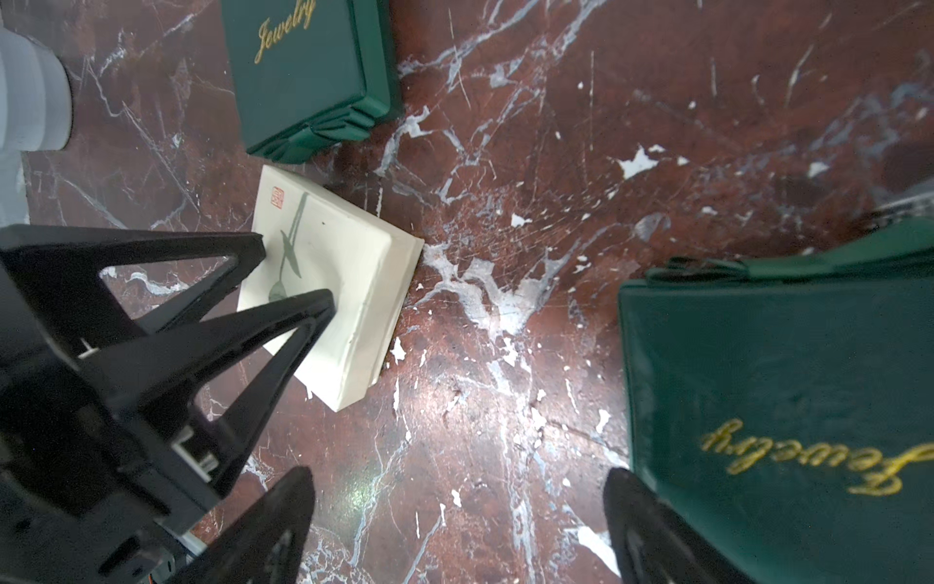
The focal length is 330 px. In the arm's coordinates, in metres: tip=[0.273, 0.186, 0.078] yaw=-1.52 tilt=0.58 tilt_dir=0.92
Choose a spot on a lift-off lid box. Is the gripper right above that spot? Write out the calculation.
Lift-off lid box: pixel (348, 283)
Going straight down, the gripper lands at: (524, 391)
Gap right in the picture ≈ -0.074 m
Gap up in the picture ≈ 0.049 m
Picture right, in the arm's axes = (cos(yaw), sin(yaw)) = (cos(-1.52), sin(-1.52)) = (0.051, -0.999)
Picture up, in the arm's axes = (-sin(yaw), cos(yaw)) = (0.999, 0.051)
Move = gap right · picture right + gap up · picture up = -0.074 · (0.051, -0.999) + 0.049 · (0.999, 0.051) = (0.045, 0.076) m
New position = tip + move = (0.273, 0.186) + (0.045, 0.076) = (0.318, 0.262) m
Length of the move = √(0.045² + 0.076²) = 0.088 m
Lined up (within 0.02 m)? 0.088 ≥ 0.02, so no
